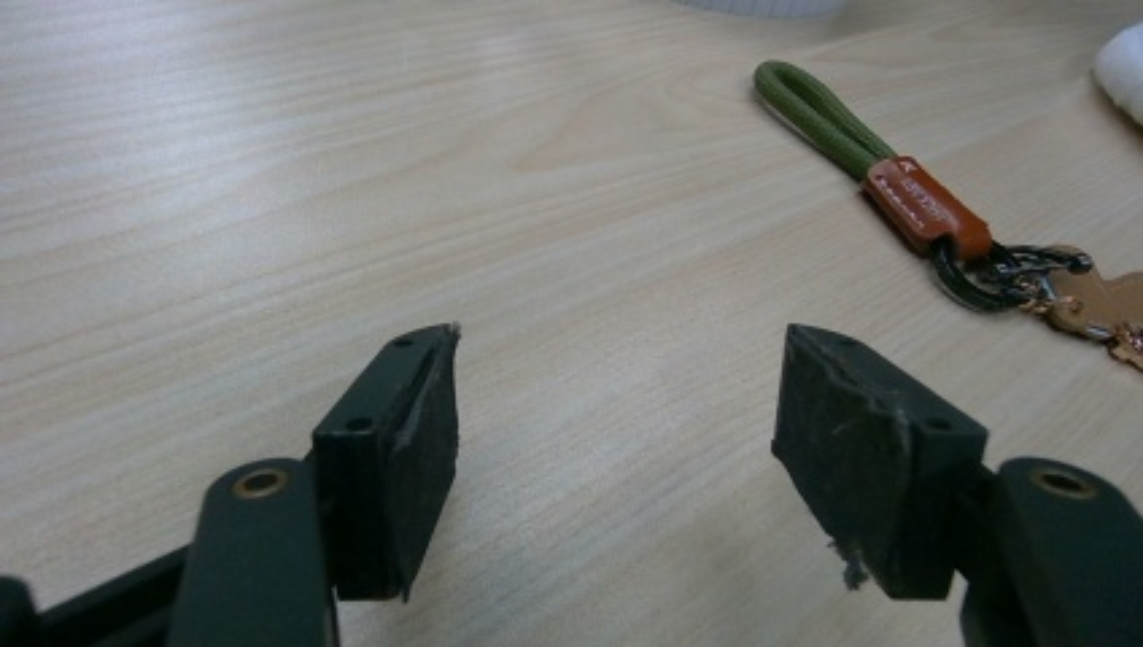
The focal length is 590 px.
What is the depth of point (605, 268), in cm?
15.4
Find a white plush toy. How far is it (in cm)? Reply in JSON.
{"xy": [1111, 82], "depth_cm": 26.7}
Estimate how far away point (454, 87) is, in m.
0.194
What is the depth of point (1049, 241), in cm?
19.3
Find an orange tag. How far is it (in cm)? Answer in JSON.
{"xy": [917, 206], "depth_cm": 17.4}
